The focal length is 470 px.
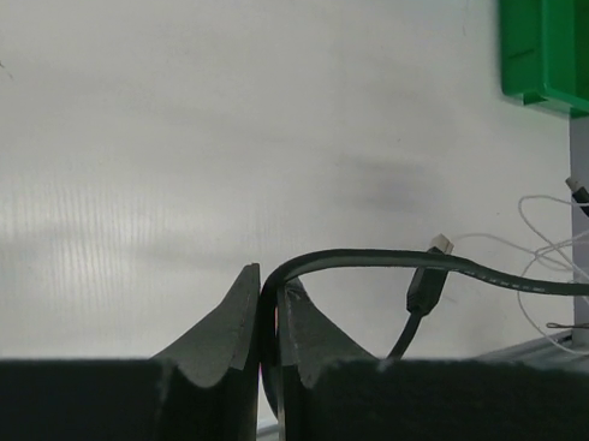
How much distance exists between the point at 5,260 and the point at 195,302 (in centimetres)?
13.9

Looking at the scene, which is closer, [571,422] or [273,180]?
[571,422]

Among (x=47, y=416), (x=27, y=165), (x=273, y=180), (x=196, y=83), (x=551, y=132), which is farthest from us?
(x=551, y=132)

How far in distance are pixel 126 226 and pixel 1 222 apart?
8.1cm

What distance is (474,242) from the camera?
1.979 feet

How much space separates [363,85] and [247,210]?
193 millimetres

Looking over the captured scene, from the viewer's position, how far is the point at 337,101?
46.3 centimetres

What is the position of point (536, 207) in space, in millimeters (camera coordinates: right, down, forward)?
(350, -19, 701)

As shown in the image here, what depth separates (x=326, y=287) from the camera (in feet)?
1.481

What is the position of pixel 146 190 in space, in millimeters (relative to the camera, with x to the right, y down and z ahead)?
(-114, -22, 345)

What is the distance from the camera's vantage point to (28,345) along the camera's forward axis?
0.296 metres

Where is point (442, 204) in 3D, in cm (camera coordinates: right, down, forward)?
(17.1, -1.8, 56.3)

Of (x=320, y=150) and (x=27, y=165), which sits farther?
(x=320, y=150)

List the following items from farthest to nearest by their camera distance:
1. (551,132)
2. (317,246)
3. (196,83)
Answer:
(551,132)
(317,246)
(196,83)

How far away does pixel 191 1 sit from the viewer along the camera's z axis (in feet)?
1.214

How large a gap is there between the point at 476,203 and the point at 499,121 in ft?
0.412

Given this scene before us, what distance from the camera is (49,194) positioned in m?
0.304

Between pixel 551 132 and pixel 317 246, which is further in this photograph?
pixel 551 132

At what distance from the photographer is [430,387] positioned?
0.105 ft

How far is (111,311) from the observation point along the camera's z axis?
329mm

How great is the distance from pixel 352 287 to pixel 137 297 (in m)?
0.218

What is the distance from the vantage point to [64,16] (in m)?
0.312

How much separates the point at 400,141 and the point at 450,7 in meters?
0.199
